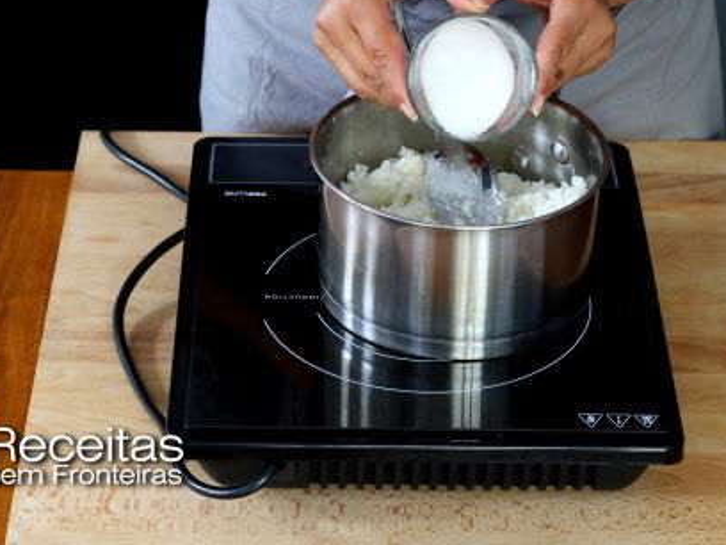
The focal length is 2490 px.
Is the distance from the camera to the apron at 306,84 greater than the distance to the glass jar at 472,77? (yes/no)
Yes.
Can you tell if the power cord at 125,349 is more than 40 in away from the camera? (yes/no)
Yes.
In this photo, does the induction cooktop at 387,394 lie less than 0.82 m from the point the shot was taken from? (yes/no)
No.
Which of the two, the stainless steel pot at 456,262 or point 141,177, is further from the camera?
Point 141,177 is the farther one.
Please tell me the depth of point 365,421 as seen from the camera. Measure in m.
About 1.403 m from the camera.
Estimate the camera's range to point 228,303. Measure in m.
It's roughly 1.496 m from the lens.
